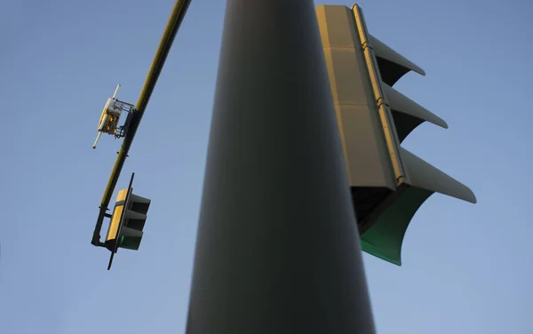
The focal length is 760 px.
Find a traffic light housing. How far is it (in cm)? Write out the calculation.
Pixel: (378, 132)
Edge pixels: (345, 6), (400, 264)
Span in the image = √((400 - 345)² + (264 - 6)²) = 264 px
Actual span ≈ 105.0 cm
Depth = focal length × actual span / span in the image = 760 × 105.0 / 264 = 302.3 cm
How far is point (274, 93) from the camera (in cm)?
216.2
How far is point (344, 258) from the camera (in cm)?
197.6
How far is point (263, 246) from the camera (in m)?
1.940
